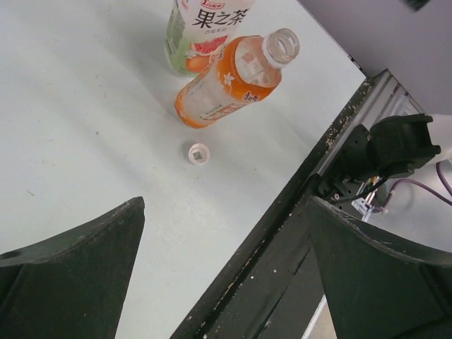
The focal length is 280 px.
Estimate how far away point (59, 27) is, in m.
0.384
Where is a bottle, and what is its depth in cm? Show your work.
Location: (244, 74)
Edges: (217, 55), (260, 100)
Size in the image = √((260 − 217)² + (100 − 55)²) = 62 px
Real size ≈ 6.5 cm
Distance = focal length × real size ÷ size in the image = 280 × 6.5 ÷ 62 = 29.4 cm
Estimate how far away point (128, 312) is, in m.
0.321
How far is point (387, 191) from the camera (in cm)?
53.7
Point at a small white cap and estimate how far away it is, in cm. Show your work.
Location: (198, 153)
Edges: (188, 154), (209, 154)
Size in the image = 209 − 188 = 21 px
Real size ≈ 3.1 cm
Distance = focal length × real size ÷ size in the image = 280 × 3.1 ÷ 21 = 41.3 cm
